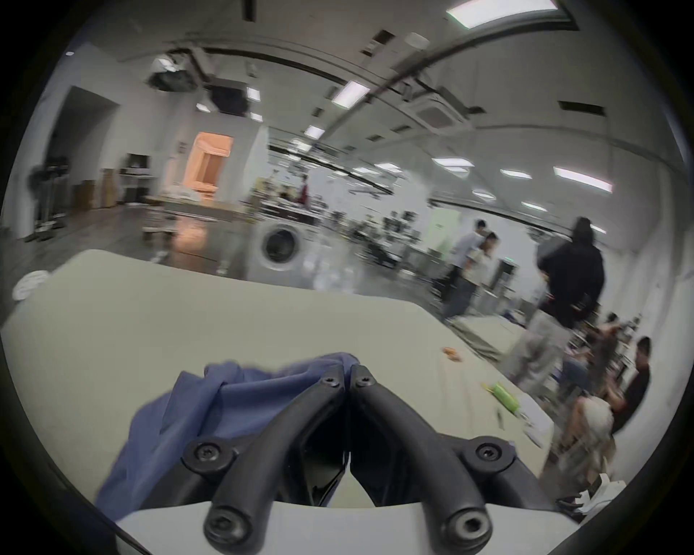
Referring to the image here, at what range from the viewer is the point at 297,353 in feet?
1.817

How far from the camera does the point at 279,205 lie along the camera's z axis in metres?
1.857

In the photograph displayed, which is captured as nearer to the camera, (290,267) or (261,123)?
(290,267)

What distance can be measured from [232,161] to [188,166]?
4.968 feet

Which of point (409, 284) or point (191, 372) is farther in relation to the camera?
point (409, 284)

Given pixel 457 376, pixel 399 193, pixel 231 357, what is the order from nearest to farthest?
pixel 231 357 < pixel 457 376 < pixel 399 193

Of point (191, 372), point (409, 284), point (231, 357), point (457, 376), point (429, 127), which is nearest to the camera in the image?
point (191, 372)

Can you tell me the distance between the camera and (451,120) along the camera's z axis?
2.613 metres

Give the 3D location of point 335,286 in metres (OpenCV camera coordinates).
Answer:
(-0.168, 0.120, 2.903)

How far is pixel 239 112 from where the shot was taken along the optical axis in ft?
14.054

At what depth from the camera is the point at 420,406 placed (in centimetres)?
48.6

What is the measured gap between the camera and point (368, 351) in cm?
67.8

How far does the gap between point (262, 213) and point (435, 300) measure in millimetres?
3552

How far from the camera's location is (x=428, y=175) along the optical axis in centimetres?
675.4

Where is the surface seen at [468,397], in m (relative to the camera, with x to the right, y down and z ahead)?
(0.422, 0.417, 0.552)

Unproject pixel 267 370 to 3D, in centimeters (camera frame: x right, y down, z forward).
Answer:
(-19.8, 23.0, 45.1)

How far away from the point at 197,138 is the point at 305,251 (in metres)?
6.194

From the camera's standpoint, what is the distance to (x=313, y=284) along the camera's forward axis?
267.3 centimetres

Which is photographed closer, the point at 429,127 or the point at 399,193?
the point at 429,127

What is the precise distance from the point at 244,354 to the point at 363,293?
2.556 m

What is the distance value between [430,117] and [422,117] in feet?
0.643

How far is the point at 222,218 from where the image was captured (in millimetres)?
1610

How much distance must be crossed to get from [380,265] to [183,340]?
16.317 ft
